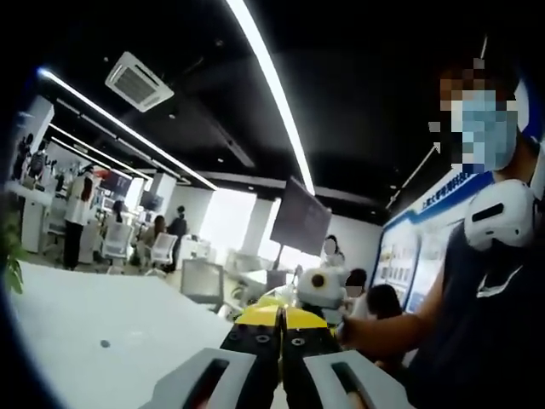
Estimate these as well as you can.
### Between the spot at <180, 244> and the spot at <423, 198>, which is nearer the lens?
the spot at <423, 198>

### How far is the spot at <268, 102> from where the picture was taken?
~2.05 m

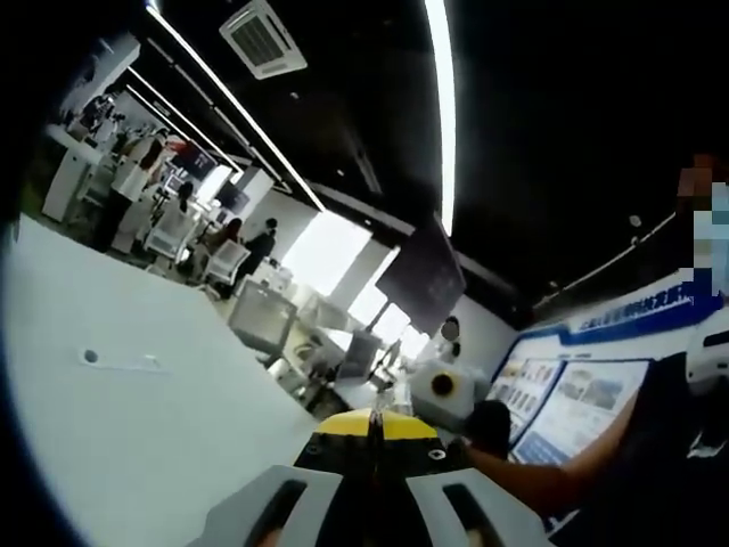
### Between the spot at <525, 220> and the spot at <335, 148>, which is nearer the lens?
the spot at <525, 220>

### How far is the spot at <518, 169> from where the picture was taken?
~1.71 m

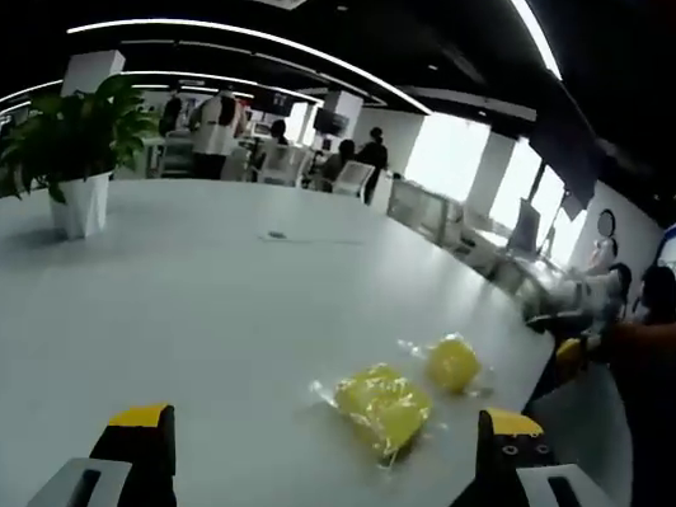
### Between the spot at <444, 365> and the spot at <389, 440>, which is nearer the lens?
the spot at <389, 440>

### How far is the spot at <486, 153> from where the picture was taken?
~4.27 m

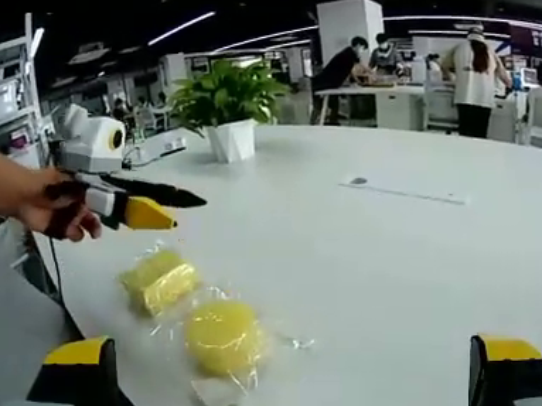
### Between the spot at <140, 238> and the spot at <453, 108>, which is nearer the lens?
the spot at <140, 238>

### How far is the spot at <68, 180> from where the picture was taken?
~0.27 m

